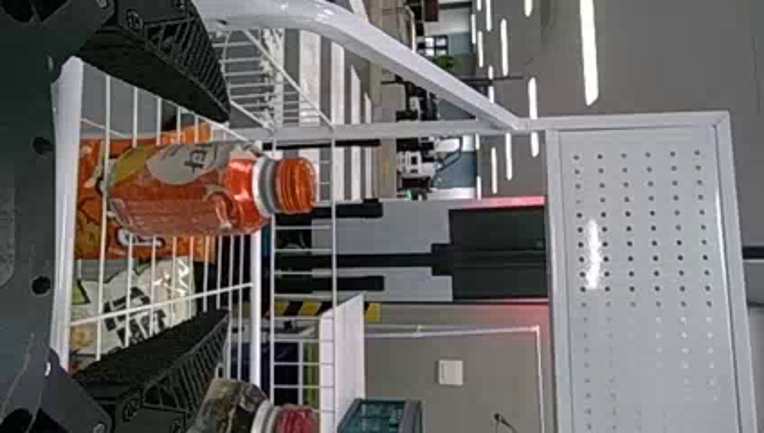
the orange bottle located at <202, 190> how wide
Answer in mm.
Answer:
~59 millimeters
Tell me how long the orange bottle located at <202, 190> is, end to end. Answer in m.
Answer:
~0.136 meters
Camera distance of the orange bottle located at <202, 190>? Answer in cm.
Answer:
~24.1 centimeters
